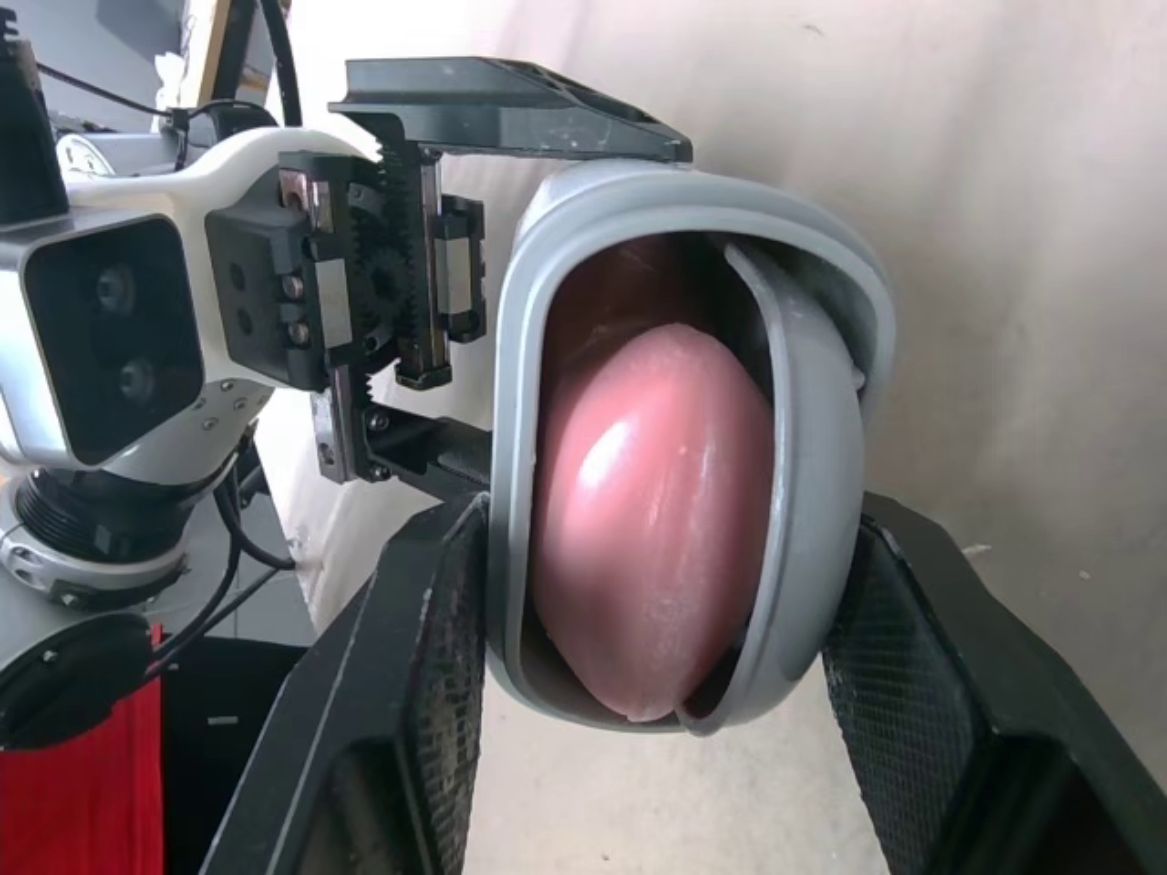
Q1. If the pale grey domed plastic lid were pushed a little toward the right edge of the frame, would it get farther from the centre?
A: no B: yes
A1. B: yes

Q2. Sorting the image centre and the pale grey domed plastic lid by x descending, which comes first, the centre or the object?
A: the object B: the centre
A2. A: the object

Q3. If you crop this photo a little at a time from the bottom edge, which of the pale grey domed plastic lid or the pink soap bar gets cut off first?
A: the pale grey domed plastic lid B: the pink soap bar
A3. B: the pink soap bar

